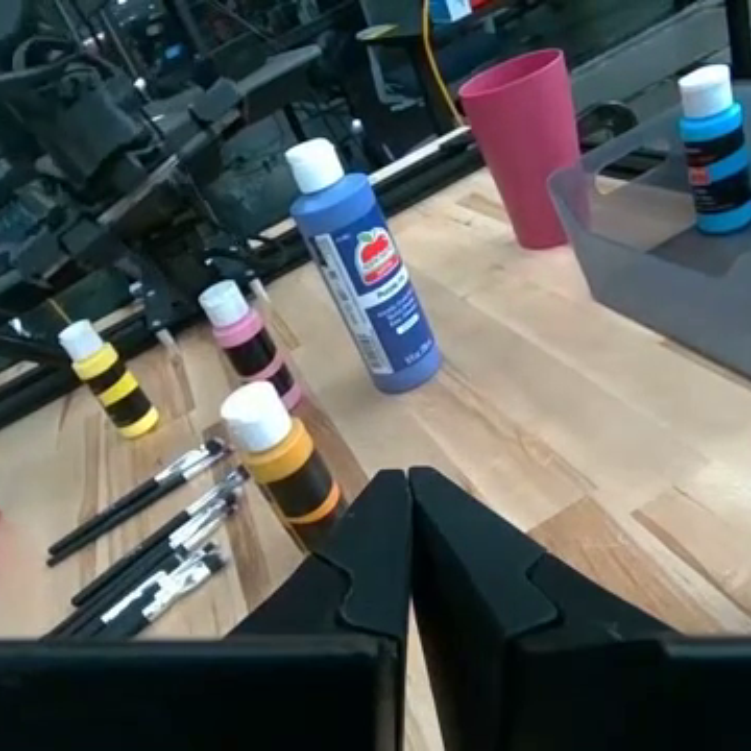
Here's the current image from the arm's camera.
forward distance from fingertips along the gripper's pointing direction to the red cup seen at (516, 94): 40.4 cm
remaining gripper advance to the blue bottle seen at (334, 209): 29.8 cm
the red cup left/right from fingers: 10.0 cm to the right
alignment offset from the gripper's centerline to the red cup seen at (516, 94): 10.0 cm to the right / 7.5 cm up
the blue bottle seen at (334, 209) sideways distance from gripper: 2.2 cm to the left
